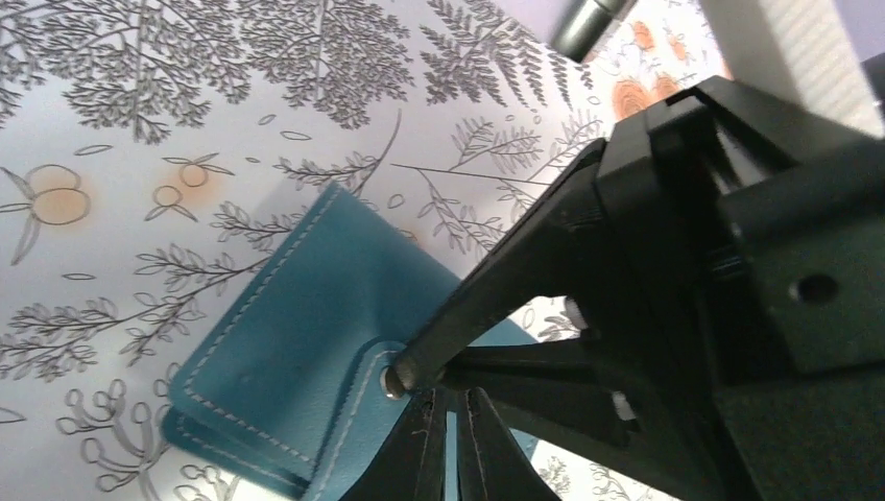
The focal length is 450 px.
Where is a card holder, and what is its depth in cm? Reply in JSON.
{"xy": [284, 412], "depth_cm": 11.5}
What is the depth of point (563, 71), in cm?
22.2
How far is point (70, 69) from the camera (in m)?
0.115
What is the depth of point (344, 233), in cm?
13.4
